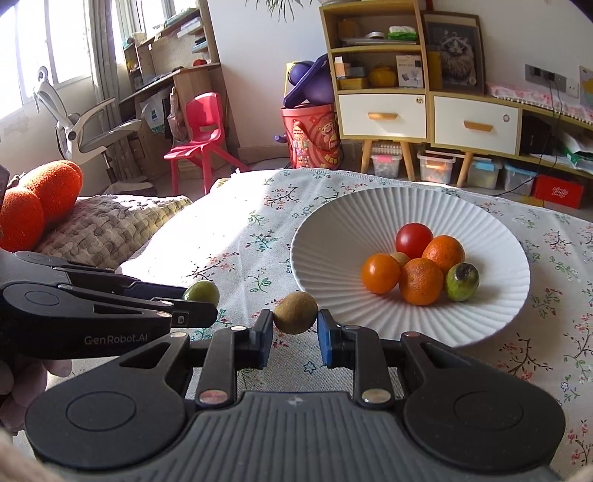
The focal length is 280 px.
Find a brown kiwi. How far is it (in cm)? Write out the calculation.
Pixel: (295, 312)
Edge pixels: (280, 330), (312, 296)
Size in pixels = √((312 - 280)² + (330 - 296)²) = 47 px
Real size ≈ 2.4 cm
Depth = focal length × real size / size in pixels = 280 × 2.4 / 47 = 14.3 cm
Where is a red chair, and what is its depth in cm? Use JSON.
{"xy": [200, 126], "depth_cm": 138.5}
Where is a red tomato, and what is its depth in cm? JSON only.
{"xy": [414, 237], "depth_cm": 23.3}
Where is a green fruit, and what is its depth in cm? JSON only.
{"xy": [461, 281], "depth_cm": 16.9}
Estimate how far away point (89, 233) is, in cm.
32.9
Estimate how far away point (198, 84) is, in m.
1.398
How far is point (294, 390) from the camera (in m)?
0.173
